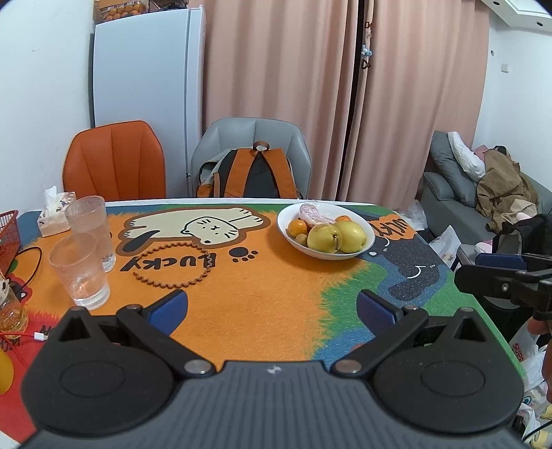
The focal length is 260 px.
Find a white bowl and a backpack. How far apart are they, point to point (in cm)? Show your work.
White bowl: pixel (282, 225), depth ≈ 52.8 cm
Backpack: pixel (254, 172), depth ≈ 92.2 cm
Offset across the image ≈ 22.1 cm
Depth offset = 92.2 - 52.8 = 39.4 cm
Total distance = sqrt(offset across the image^2 + depth offset^2) = sqrt(22.1^2 + 39.4^2) = 45.2 cm
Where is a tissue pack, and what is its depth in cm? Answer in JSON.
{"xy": [52, 222], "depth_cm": 44.6}
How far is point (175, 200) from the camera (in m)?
0.66
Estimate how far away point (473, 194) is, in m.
1.66
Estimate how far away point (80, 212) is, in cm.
33.9
